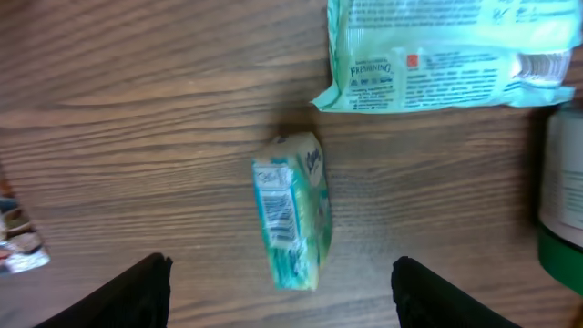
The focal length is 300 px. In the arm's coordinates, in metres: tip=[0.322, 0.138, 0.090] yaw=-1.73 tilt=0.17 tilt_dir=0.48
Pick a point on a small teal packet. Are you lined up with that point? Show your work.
Small teal packet: at (293, 211)
Where the gripper would land: (299, 208)
Error right in the picture: about -0.003 m
Error up in the picture: about -0.002 m
Picture right, in the arm's axes = (cos(yaw), sin(yaw)) = (cos(-1.73), sin(-1.73)) = (-0.159, -0.987)
Picture up, in the arm's axes = (-sin(yaw), cos(yaw)) = (0.987, -0.159)
Move = error right * picture right + error up * picture up = -0.003 * (-0.159, -0.987) + (-0.002) * (0.987, -0.159) = (-0.001, 0.003) m
New position = tip + move = (0.322, 0.138) + (-0.001, 0.003) = (0.321, 0.141) m
Length of the move = sqrt((-0.001)^2 + 0.003^2) = 0.003 m
Lined up (within 0.02 m)? 0.003 < 0.02, so yes
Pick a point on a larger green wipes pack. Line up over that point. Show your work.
Larger green wipes pack: at (437, 55)
Where the gripper would land: (299, 208)
Error right in the picture: about 0.062 m
Error up in the picture: about 0.070 m
Picture right, in the arm's axes = (cos(yaw), sin(yaw)) = (cos(-1.73), sin(-1.73)) = (-0.159, -0.987)
Picture up, in the arm's axes = (-sin(yaw), cos(yaw)) = (0.987, -0.159)
Move = error right * picture right + error up * picture up = 0.062 * (-0.159, -0.987) + 0.070 * (0.987, -0.159) = (0.059, -0.072) m
New position = tip + move = (0.322, 0.138) + (0.059, -0.072) = (0.381, 0.066) m
Length of the move = sqrt(0.059^2 + (-0.072)^2) = 0.093 m
Lined up before the move (within 0.02 m)? 0.093 >= 0.02, so no
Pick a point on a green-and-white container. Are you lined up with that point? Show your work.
Green-and-white container: at (564, 164)
Where the gripper would land: (299, 208)
Error right in the picture: about 0.119 m
Error up in the picture: about 0.022 m
Picture right, in the arm's axes = (cos(yaw), sin(yaw)) = (cos(-1.73), sin(-1.73)) = (-0.159, -0.987)
Picture up, in the arm's axes = (-sin(yaw), cos(yaw)) = (0.987, -0.159)
Move = error right * picture right + error up * picture up = 0.119 * (-0.159, -0.987) + 0.022 * (0.987, -0.159) = (0.003, -0.121) m
New position = tip + move = (0.322, 0.138) + (0.003, -0.121) = (0.325, 0.017) m
Length of the move = sqrt(0.003^2 + (-0.121)^2) = 0.121 m
Lined up (within 0.02 m)? 0.121 >= 0.02, so no
